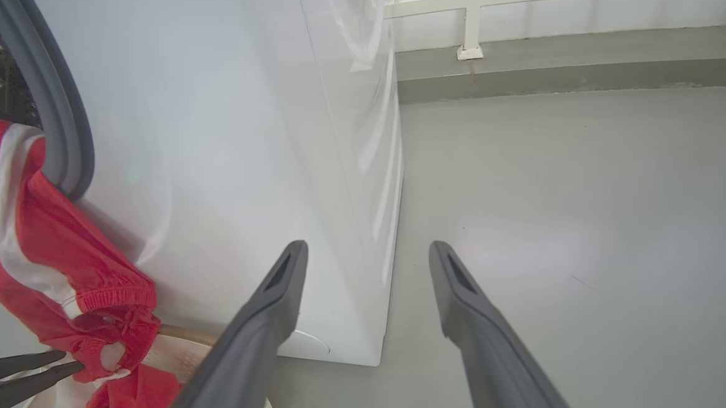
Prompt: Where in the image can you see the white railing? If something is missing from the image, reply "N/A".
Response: [470, 52]

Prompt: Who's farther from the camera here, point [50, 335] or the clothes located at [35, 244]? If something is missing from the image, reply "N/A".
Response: point [50, 335]

